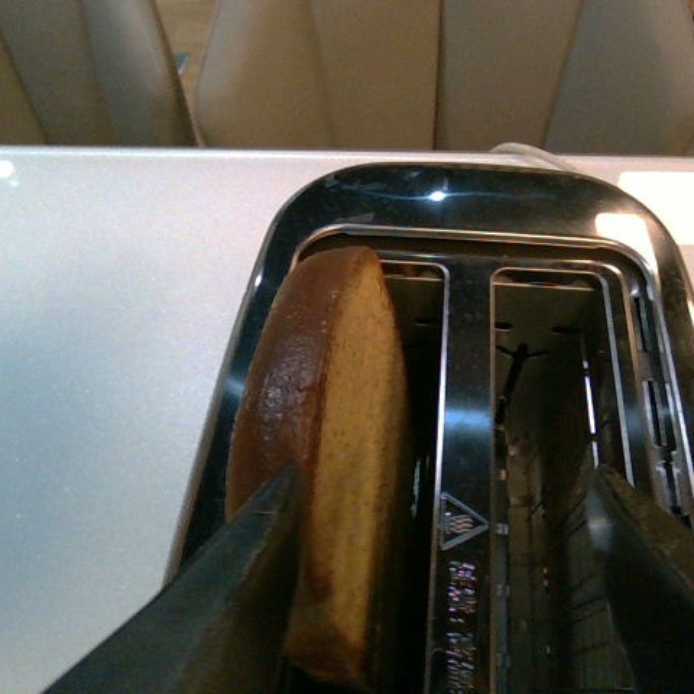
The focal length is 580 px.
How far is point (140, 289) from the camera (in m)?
0.43
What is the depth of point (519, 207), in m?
0.20
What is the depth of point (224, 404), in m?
0.17
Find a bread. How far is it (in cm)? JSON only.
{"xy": [333, 435], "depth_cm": 12.6}
